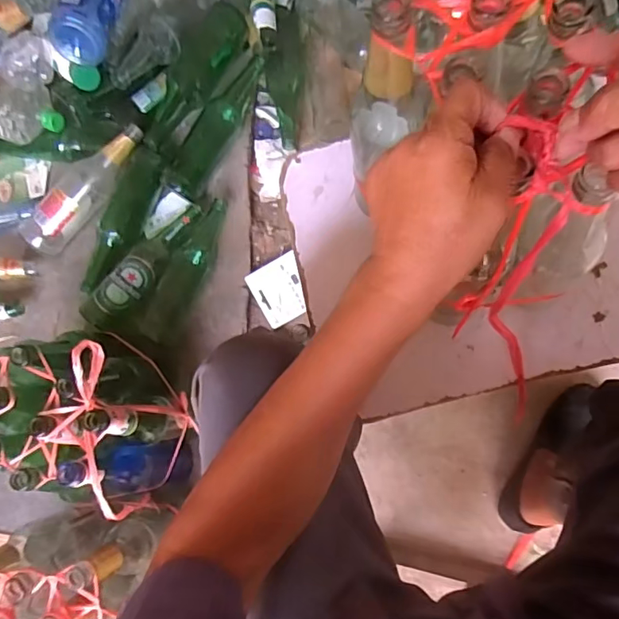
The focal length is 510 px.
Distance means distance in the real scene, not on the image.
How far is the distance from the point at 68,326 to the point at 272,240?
379 millimetres

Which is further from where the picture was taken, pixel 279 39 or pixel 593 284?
pixel 279 39

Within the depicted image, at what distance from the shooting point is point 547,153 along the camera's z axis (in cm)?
32.6

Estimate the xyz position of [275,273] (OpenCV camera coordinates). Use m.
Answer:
(-0.056, -0.057, 0.894)

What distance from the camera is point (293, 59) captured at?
92.1 cm

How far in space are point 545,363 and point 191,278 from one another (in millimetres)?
559

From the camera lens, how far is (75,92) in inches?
34.10

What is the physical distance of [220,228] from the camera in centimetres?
87.6

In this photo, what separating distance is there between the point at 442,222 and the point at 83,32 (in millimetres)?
685

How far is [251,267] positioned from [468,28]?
1.894 ft

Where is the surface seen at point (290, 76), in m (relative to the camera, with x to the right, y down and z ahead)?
(-0.028, -0.388, 0.917)

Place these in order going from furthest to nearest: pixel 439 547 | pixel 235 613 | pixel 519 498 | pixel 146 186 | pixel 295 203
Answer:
pixel 146 186 → pixel 439 547 → pixel 519 498 → pixel 295 203 → pixel 235 613

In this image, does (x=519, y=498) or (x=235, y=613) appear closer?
(x=235, y=613)

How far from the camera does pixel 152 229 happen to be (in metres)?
0.91

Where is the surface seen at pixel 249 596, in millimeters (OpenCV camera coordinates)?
(-40, 192, 326)

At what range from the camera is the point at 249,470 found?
0.31m

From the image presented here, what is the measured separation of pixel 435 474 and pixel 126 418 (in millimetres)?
465

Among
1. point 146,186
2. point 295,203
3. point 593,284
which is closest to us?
point 593,284

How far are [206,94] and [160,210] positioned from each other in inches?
7.97

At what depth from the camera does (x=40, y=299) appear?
0.92 metres

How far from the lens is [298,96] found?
920mm

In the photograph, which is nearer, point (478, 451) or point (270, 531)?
point (270, 531)

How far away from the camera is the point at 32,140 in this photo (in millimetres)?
917
